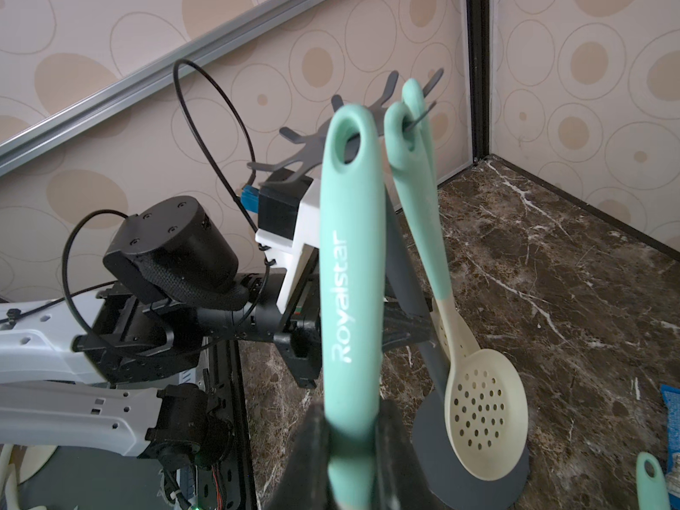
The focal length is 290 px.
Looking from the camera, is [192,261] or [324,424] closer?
[324,424]

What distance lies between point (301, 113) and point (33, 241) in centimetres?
50.6

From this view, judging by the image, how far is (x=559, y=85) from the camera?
487 mm

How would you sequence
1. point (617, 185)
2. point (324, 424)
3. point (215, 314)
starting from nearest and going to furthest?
point (324, 424) → point (215, 314) → point (617, 185)

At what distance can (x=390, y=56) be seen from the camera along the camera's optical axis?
0.547 metres

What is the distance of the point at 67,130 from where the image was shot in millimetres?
424

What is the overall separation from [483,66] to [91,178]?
765 millimetres

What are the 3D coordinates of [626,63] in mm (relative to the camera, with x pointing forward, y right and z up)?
(386, 406, 253)

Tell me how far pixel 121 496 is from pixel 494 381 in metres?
0.626

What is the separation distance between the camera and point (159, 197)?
54.6 cm

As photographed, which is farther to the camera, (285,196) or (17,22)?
(17,22)

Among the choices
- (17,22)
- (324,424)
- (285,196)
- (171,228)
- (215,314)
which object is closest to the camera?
(324,424)

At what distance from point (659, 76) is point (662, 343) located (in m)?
0.329

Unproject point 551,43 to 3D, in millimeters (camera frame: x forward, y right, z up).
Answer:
(465, 356, 332)

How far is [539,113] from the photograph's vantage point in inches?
21.69

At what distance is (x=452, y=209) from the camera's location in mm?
628

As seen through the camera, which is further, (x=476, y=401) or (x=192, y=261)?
(x=476, y=401)

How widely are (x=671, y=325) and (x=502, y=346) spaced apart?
0.209 m

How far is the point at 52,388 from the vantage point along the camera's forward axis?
13.18 inches

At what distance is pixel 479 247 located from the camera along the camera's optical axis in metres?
0.546

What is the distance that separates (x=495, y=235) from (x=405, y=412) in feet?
1.141

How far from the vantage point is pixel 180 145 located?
0.510 metres

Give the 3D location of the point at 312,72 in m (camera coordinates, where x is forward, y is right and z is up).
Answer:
(0.515, -0.048, 0.305)
